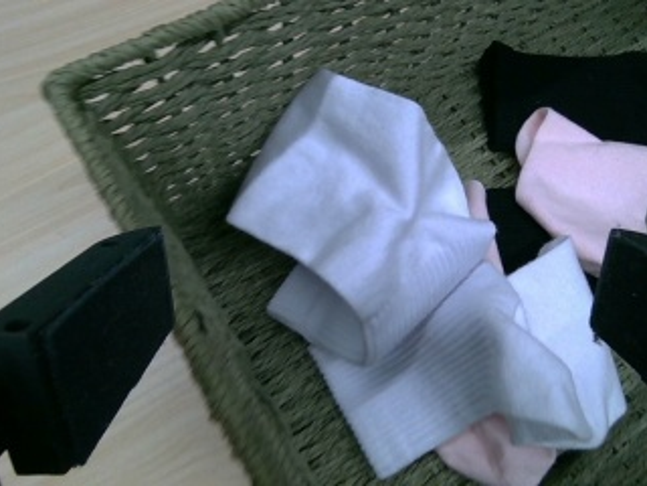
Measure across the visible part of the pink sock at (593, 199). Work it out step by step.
Actual span ≈ 7.8 cm
Endpoints: (519, 173), (645, 218)
Span in the image = √((645 − 519)² + (218 − 173)²) = 134 px
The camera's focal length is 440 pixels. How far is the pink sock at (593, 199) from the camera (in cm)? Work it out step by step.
Depth = focal length × actual span ÷ span in the image = 440 × 7.8 ÷ 134 = 25.6 cm
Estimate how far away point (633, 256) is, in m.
0.082
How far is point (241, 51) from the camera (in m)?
0.165
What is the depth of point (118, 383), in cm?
7.4
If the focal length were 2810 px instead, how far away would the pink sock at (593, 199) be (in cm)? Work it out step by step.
Depth = focal length × actual span ÷ span in the image = 2810 × 7.8 ÷ 134 = 163.6 cm
